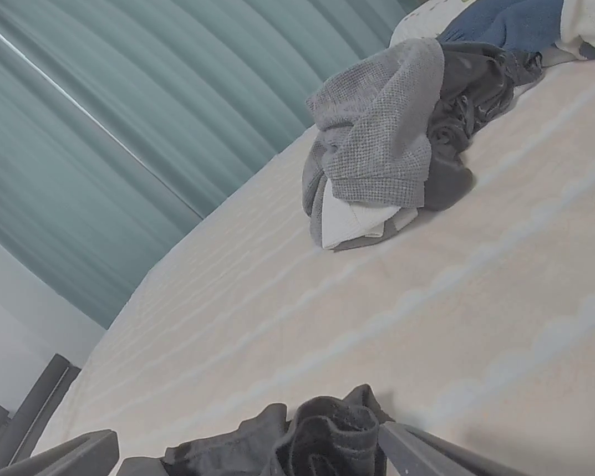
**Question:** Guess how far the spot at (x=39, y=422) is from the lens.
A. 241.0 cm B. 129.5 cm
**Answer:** B

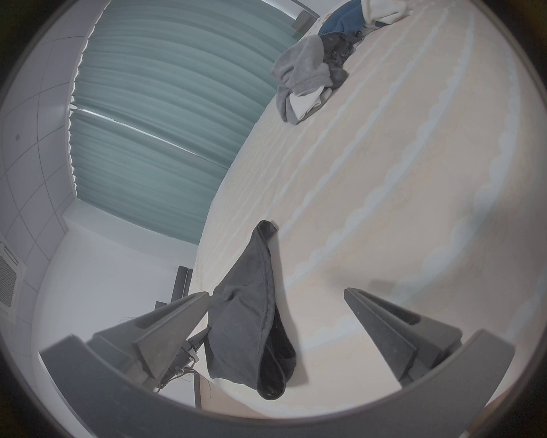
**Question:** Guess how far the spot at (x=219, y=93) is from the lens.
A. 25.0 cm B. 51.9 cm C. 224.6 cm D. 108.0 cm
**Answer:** D

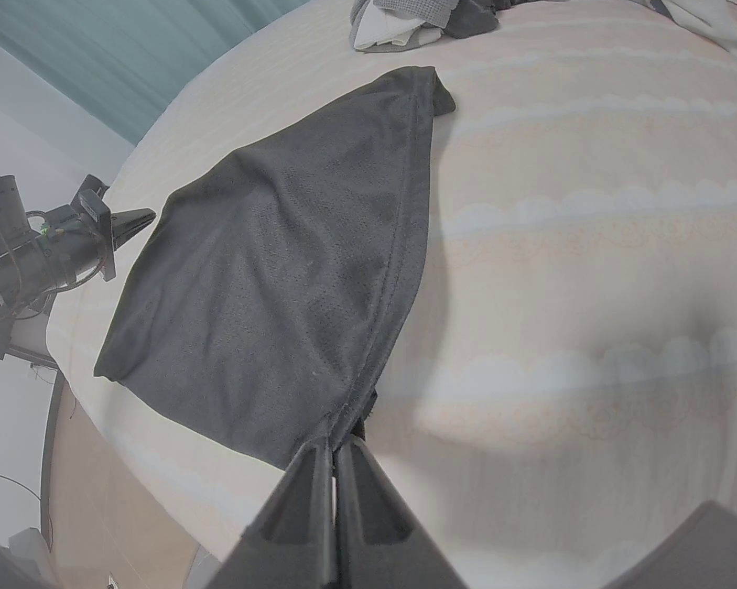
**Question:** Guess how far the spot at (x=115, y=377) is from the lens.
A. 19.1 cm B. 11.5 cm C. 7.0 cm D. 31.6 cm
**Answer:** A

